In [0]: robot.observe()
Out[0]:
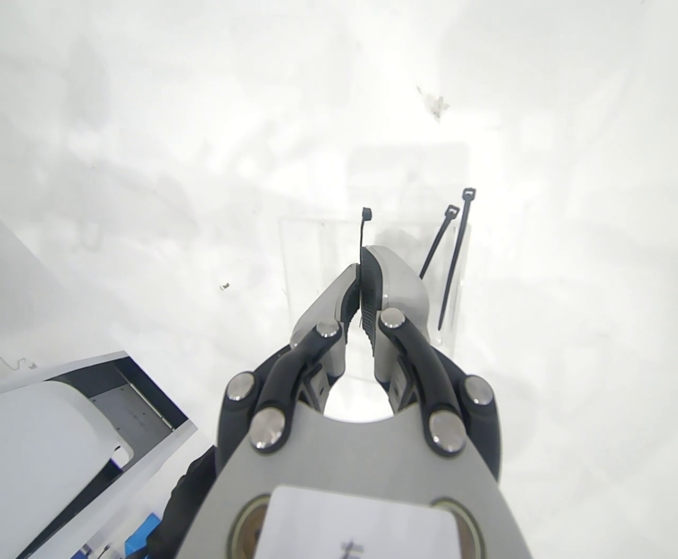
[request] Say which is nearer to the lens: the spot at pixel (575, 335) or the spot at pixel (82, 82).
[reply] The spot at pixel (575, 335).
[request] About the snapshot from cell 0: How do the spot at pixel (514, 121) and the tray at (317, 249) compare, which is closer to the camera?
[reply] The spot at pixel (514, 121).
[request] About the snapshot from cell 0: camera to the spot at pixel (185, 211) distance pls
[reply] 20 centimeters.
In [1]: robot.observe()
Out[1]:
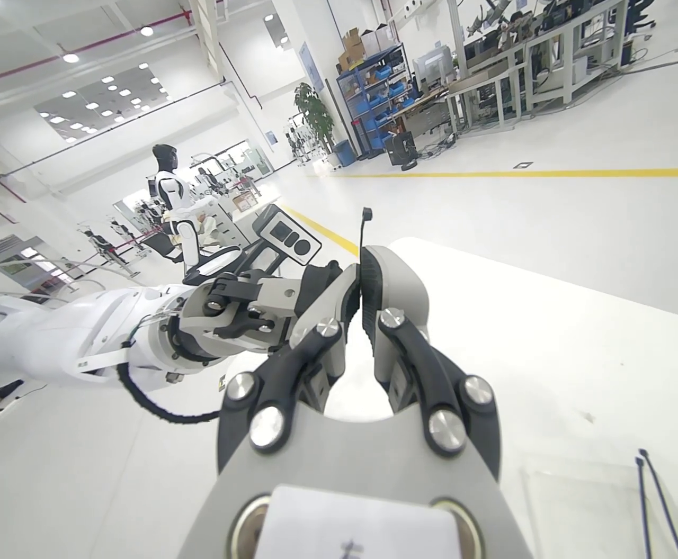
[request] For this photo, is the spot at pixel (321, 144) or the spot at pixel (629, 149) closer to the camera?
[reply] The spot at pixel (629, 149).
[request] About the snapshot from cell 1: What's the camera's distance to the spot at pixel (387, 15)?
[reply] 484 centimeters.
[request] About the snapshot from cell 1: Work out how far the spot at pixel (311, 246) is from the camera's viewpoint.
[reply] 25 centimeters.
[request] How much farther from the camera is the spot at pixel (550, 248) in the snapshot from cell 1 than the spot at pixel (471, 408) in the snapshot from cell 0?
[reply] 125 centimeters.
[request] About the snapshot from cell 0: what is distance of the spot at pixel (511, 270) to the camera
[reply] 13 centimeters.
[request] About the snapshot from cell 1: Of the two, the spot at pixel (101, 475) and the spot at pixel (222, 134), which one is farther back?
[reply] The spot at pixel (222, 134).
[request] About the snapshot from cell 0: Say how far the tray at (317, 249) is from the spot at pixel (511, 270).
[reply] 12 centimeters.
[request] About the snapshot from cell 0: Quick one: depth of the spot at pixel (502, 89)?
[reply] 11 centimeters.
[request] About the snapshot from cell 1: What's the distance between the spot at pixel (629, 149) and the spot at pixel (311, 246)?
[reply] 260 centimeters.
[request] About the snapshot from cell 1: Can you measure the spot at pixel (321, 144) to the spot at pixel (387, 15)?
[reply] 282 centimeters.
